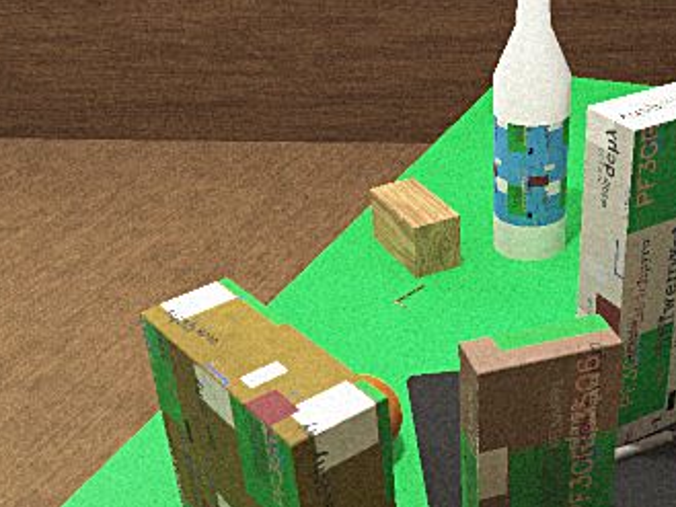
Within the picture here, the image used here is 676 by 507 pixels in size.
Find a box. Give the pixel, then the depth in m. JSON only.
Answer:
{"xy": [284, 491], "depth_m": 0.533}

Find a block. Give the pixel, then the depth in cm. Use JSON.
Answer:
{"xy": [416, 226], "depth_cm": 103.8}

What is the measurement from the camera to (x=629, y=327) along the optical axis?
756mm

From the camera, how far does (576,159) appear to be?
128.8 cm

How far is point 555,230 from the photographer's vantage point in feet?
3.514

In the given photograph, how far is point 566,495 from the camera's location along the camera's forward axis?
0.708 meters

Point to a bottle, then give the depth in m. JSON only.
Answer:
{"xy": [531, 126], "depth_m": 1.008}

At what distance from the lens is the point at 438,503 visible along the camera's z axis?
30.54 inches

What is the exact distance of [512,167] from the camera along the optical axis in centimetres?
103.7
